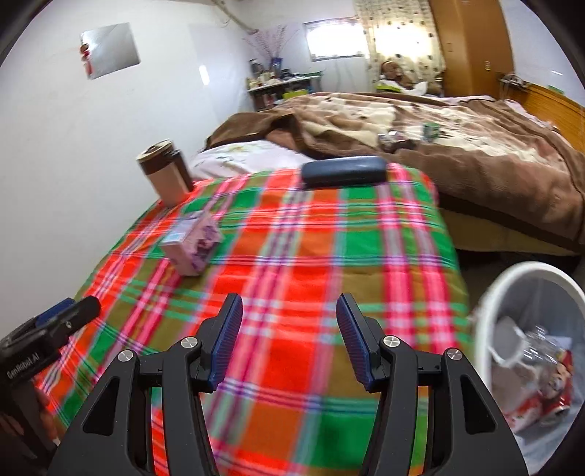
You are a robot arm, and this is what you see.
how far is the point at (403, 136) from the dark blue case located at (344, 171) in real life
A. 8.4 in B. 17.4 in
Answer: B
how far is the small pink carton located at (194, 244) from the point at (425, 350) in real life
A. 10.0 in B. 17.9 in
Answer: A
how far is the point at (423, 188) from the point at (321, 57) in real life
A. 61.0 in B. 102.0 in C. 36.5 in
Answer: B
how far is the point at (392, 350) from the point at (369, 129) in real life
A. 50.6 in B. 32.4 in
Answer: B
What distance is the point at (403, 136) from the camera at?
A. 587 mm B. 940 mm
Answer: A
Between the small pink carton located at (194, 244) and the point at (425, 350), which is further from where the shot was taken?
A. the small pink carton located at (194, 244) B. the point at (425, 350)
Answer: A
